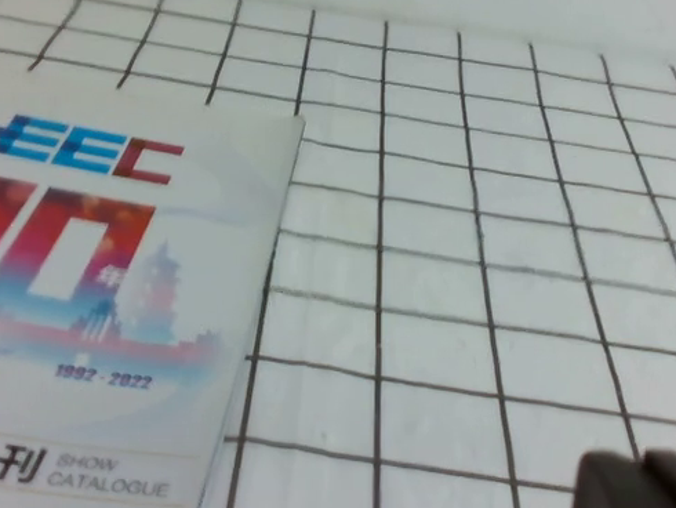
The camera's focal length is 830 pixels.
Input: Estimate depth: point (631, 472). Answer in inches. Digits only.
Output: 4.2
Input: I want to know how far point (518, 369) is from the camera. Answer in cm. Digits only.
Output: 33.6
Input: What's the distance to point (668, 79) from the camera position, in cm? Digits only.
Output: 56.5
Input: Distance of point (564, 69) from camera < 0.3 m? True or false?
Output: False
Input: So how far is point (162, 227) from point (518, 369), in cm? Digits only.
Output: 16.0
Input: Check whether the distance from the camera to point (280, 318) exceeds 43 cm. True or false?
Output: False
